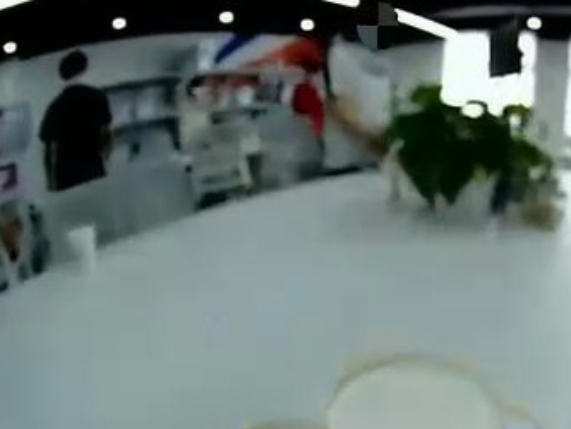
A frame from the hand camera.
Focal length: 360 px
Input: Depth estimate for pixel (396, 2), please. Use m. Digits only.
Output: 4.490
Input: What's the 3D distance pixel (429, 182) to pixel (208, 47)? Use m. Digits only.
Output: 4.868
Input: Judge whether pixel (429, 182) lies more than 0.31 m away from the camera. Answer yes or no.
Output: yes
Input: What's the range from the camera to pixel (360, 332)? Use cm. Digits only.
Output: 38.9
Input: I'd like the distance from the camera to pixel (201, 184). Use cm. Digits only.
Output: 274.9
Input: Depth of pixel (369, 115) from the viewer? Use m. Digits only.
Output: 1.463
